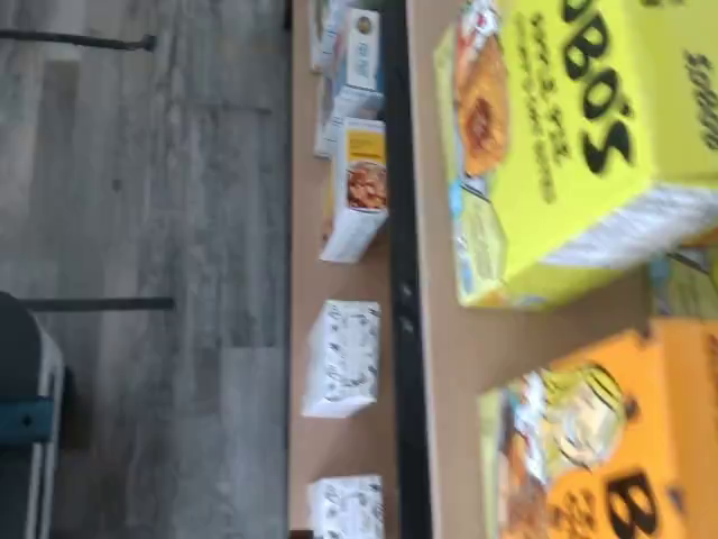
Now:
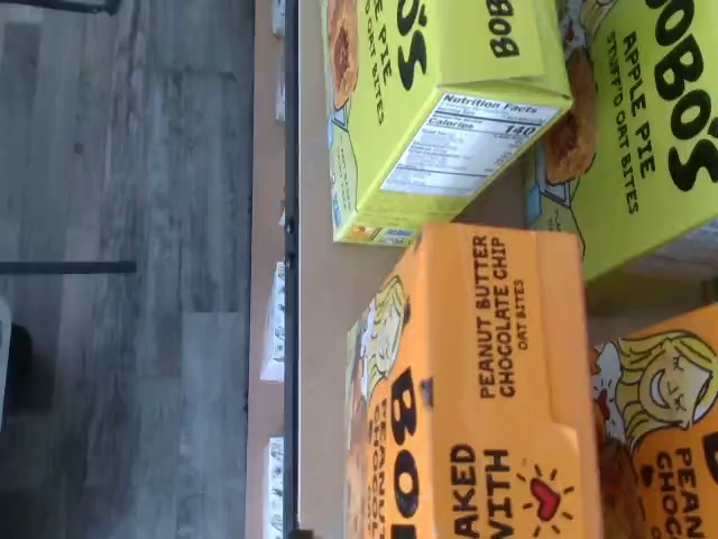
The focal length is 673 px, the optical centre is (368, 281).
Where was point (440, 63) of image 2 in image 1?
[655, 157]
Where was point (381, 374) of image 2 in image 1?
[578, 464]
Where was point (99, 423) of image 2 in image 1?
[138, 462]
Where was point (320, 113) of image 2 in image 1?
[437, 176]
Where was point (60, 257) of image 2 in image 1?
[98, 294]
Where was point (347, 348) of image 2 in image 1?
[481, 415]
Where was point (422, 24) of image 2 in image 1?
[625, 115]
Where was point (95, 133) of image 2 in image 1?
[134, 168]
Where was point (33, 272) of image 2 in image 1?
[72, 308]
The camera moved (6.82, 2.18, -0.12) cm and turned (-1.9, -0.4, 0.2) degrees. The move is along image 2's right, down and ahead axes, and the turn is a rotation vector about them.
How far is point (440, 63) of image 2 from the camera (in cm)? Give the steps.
Same point in image 1: (655, 157)
Lens distortion: small
Corrected for the turn = (655, 157) rotated by (1.9, 0.4, -0.2) degrees = (662, 132)
Disparity in x = 662 − 440 = 222 px
Pixels from centre = 662 − 368 = 294 px
Depth = (focal length × move right − pixels from centre × move ahead) ÷ disparity = (673 × 6.82 − 294 × (-0.12)) ÷ 222 = (4589.86 − (-35.28)) ÷ 222 = 4625.14 ÷ 222 = 20.8 cm
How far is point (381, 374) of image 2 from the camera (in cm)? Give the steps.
Same point in image 1: (578, 464)
Lens distortion: small
Corrected for the turn = (578, 464) rotated by (1.9, 0.4, -0.2) degrees = (582, 440)
Disparity in x = 582 − 381 = 201 px
Pixels from centre = 582 − 368 = 214 px
Depth = (focal length × move right − pixels from centre × move ahead) ÷ disparity = (673 × 6.82 − 214 × (-0.12)) ÷ 201 = (4589.86 − (-25.68)) ÷ 201 = 4615.54 ÷ 201 = 23.0 cm
